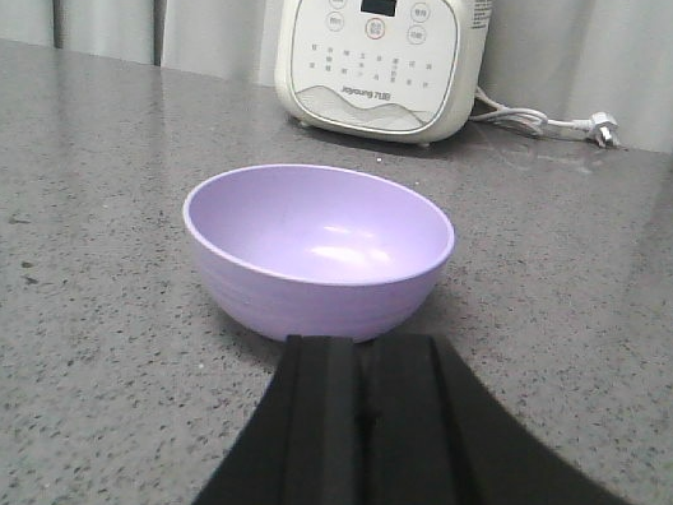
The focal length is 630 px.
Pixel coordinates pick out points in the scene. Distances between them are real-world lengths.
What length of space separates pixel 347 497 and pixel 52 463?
20.1 cm

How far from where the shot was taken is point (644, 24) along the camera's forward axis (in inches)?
26.80

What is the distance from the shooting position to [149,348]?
0.988 feet

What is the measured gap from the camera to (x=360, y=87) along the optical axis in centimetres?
56.6

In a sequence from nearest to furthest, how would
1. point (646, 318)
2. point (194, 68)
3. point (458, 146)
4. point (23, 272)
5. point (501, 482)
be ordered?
point (501, 482)
point (23, 272)
point (646, 318)
point (458, 146)
point (194, 68)

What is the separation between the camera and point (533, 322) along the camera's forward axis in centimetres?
36.0

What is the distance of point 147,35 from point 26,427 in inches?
25.10

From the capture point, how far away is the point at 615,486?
0.26 m

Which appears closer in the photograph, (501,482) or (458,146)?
(501,482)

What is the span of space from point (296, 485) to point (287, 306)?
0.636ft

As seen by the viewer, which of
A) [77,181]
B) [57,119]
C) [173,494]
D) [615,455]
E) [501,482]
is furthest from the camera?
[57,119]

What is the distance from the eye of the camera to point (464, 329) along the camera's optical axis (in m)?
0.34

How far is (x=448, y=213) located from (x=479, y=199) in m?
0.05

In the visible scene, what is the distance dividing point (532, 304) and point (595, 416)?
9.5cm

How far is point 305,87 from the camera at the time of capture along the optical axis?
1.894 ft

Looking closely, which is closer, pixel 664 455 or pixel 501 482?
pixel 501 482

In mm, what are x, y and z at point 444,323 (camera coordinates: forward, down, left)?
(348, 39, -59)

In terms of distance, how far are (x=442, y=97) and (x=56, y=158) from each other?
0.32 metres

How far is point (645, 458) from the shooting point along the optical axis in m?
0.27

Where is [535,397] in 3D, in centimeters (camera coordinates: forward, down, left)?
(30.1, 6.8, -9.4)

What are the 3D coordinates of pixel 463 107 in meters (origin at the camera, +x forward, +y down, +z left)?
(0.598, -0.140, -0.123)

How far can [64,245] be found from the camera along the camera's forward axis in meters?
0.38

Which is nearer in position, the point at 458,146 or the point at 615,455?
the point at 615,455
